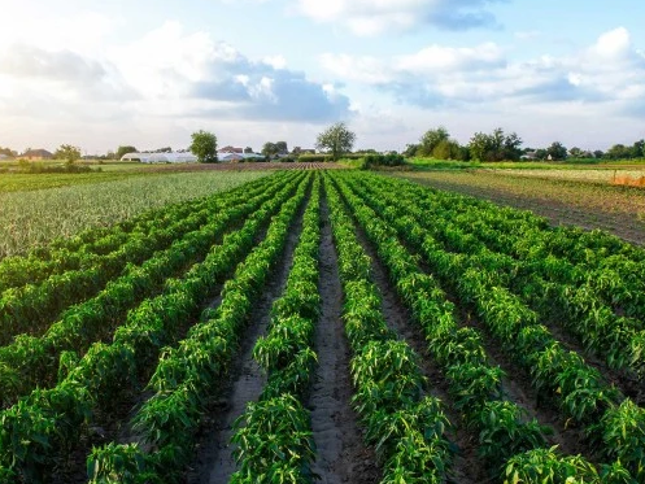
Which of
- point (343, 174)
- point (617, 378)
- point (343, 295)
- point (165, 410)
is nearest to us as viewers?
point (165, 410)

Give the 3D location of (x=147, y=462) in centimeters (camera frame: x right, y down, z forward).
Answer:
(-161, 203, 523)

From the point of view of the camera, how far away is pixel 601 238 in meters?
16.7

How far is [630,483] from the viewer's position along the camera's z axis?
4.61 meters

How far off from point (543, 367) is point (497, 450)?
6.23 ft

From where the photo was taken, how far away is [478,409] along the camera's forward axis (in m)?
6.23

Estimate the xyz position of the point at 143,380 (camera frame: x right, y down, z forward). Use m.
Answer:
(-2.69, 2.09, 8.58)

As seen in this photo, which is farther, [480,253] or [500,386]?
[480,253]

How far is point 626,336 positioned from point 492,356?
2.21 meters

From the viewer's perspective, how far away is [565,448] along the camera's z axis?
22.0 feet

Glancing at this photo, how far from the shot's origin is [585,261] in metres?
14.2

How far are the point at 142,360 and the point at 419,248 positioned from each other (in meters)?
11.4

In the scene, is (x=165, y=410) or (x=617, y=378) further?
(x=617, y=378)

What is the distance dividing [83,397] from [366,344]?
11.6 ft

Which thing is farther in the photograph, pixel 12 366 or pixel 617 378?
pixel 617 378

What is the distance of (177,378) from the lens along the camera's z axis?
272 inches

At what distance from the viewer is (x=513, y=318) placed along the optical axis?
27.8 ft

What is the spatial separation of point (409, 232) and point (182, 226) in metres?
8.06

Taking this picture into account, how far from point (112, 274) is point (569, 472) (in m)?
12.4

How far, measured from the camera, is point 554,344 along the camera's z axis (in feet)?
24.2

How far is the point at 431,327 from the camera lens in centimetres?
882

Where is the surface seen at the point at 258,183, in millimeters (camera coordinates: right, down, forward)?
(-5616, -5150, 50644)

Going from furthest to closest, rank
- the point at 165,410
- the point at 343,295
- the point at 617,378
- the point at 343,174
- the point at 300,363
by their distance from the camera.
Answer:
the point at 343,174
the point at 343,295
the point at 617,378
the point at 300,363
the point at 165,410
